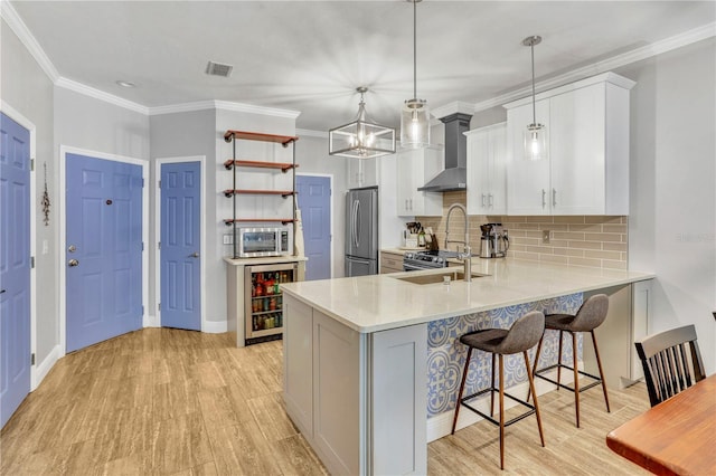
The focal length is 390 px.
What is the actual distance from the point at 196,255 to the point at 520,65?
3920 millimetres

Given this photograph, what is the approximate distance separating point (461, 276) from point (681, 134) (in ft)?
6.36

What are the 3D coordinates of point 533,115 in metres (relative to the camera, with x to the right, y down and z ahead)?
(1.58, -1.11, 3.50)

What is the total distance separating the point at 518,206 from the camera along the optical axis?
3.73 m

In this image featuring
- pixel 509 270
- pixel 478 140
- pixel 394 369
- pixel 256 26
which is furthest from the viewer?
pixel 478 140

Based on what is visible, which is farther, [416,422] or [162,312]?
[162,312]

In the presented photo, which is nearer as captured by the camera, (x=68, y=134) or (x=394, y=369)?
(x=394, y=369)

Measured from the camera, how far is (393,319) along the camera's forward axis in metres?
1.74

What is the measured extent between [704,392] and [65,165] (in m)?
4.84

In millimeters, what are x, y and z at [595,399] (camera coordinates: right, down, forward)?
(1749, 1189, 2846)

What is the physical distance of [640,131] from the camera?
314cm

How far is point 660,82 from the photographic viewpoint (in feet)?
9.90

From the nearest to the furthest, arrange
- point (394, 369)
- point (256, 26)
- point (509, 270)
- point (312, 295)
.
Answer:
point (394, 369) → point (312, 295) → point (256, 26) → point (509, 270)

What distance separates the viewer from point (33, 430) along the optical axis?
2.41 meters

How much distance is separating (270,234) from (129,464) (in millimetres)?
2760

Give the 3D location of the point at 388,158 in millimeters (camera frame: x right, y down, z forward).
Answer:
(434, -1128, 5453)

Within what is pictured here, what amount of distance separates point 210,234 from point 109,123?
1582mm

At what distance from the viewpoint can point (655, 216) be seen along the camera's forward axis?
305 cm

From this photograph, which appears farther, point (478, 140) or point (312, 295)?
point (478, 140)

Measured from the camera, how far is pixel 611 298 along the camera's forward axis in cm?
304

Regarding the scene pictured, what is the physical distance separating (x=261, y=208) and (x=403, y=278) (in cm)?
242

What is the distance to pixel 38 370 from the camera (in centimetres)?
311

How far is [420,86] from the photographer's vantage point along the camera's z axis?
3.90 m
